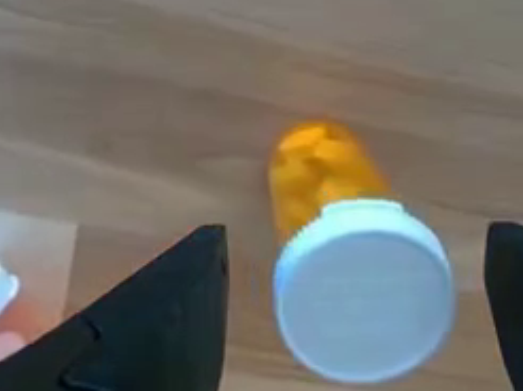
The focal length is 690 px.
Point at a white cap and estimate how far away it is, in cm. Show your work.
Position in the image: (353, 283)
Endpoints: (364, 200), (364, 381)
Size in the image = 381 - 200 = 181 px
Actual size ≈ 2.7 cm
Depth = focal length · actual size / size in the image = 690 · 2.7 / 181 = 10.3 cm
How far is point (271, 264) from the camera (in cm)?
16.5
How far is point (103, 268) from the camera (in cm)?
16.0
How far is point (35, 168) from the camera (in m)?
0.15
